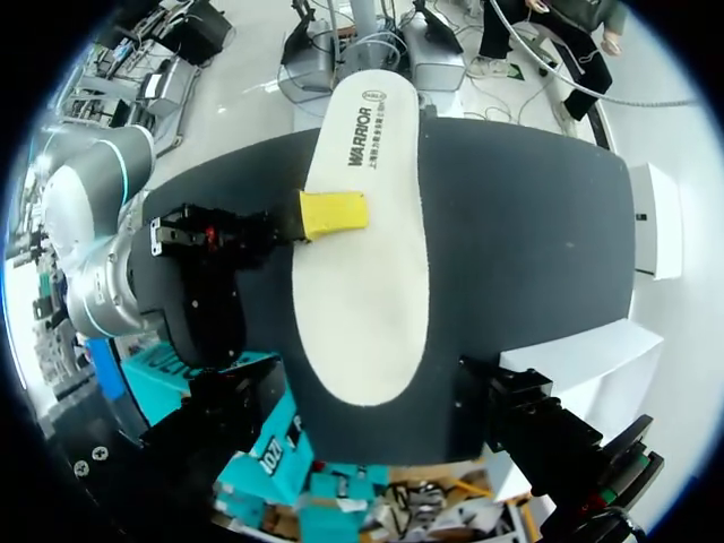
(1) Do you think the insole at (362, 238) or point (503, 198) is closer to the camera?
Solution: the insole at (362, 238)
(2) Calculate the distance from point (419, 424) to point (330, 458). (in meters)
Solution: 0.235 m
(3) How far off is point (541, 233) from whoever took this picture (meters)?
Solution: 0.310 m
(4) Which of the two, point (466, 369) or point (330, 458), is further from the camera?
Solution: point (330, 458)
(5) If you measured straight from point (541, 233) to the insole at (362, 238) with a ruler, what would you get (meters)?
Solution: 0.332 m
